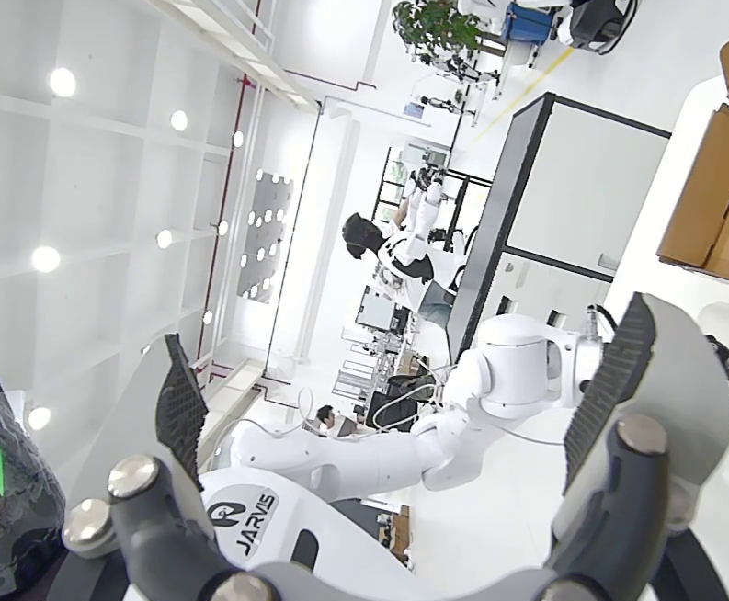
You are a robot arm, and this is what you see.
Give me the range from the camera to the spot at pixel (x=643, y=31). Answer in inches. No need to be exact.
Around 103 in

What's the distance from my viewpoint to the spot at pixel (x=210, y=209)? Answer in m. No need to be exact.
Around 6.13 m

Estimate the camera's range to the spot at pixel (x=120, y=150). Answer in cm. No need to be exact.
Around 435 cm

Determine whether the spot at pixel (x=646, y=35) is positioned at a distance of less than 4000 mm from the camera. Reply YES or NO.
YES

